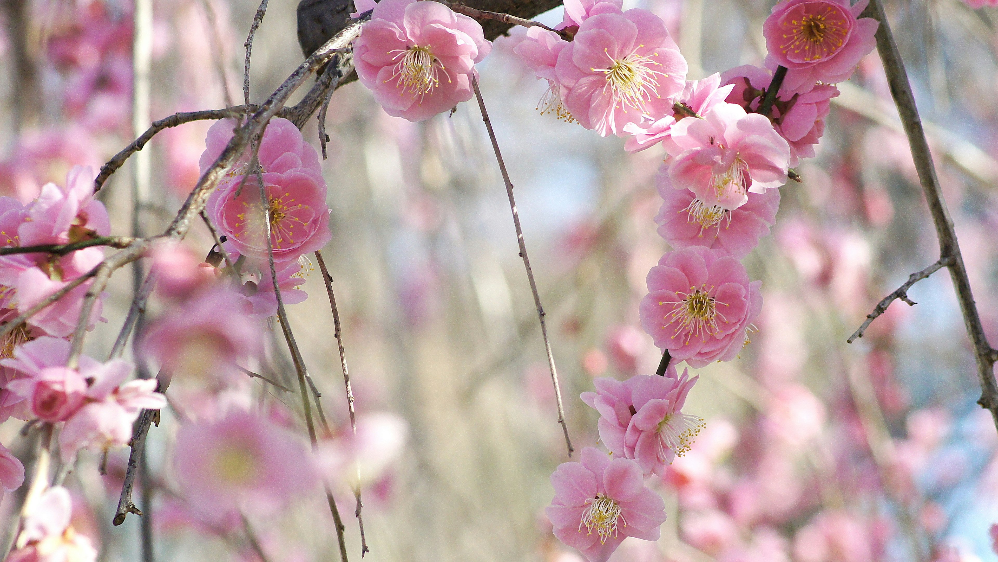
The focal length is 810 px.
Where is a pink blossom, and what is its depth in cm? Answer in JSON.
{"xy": [242, 464], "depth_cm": 13.8}
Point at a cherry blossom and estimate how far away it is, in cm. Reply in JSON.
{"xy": [620, 71], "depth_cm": 20.6}
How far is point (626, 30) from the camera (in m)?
0.204
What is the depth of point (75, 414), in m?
0.148
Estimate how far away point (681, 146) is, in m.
0.201
